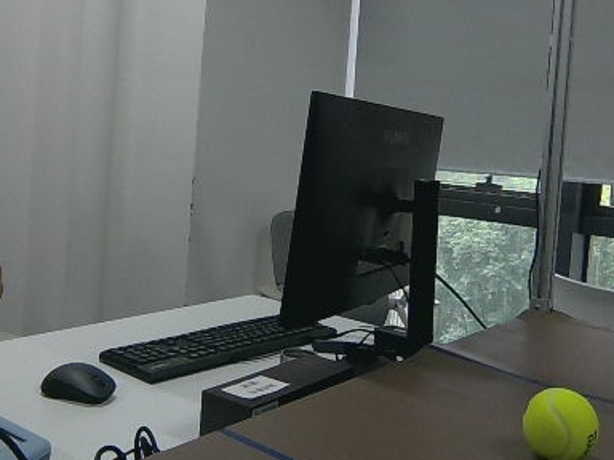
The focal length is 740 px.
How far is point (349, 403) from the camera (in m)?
0.805
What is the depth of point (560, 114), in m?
1.302
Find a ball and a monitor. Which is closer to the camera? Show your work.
Ball: at (562, 420), depth ~ 67.7 cm
Monitor: at (358, 216), depth ~ 110.4 cm
Comparison: 67.7 < 110.4
Closer to the camera: ball
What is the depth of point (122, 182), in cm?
249.0
